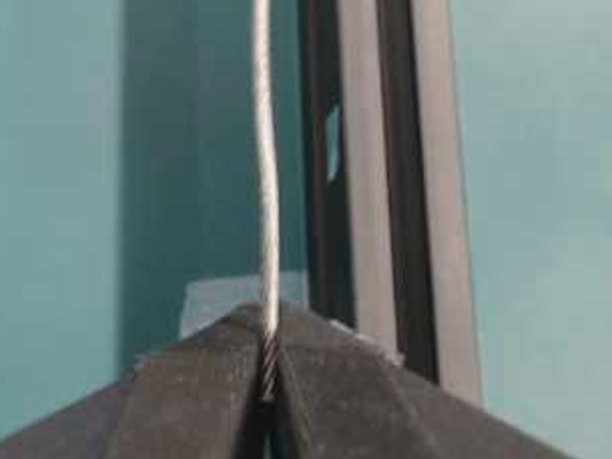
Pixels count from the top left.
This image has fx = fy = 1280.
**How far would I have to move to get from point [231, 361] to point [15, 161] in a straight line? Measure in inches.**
4.0

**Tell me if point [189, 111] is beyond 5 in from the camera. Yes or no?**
yes

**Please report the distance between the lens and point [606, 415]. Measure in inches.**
9.2

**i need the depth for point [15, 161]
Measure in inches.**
8.4

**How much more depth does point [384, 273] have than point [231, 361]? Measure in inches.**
2.5

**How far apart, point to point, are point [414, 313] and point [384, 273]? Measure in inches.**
0.3

